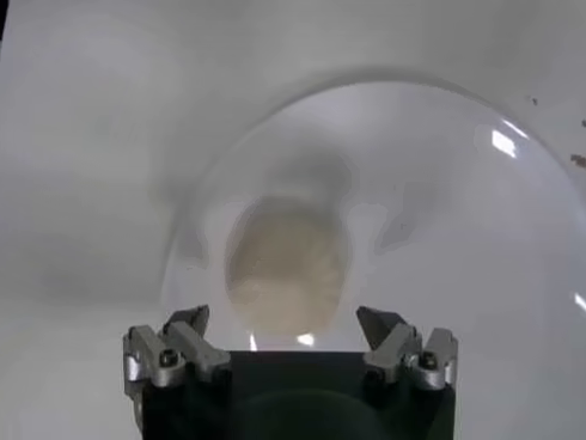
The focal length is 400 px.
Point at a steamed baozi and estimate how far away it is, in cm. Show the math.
Pixel: (287, 268)
Edge pixels: (285, 211), (285, 335)
Apparent span = 335 - 211 = 124 px
Real span ≈ 8.7 cm
Distance from the camera = focal length · real span / apparent span = 400 · 8.7 / 124 = 28.1 cm
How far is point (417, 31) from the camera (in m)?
0.303
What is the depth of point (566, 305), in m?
0.289
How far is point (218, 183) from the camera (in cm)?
26.5
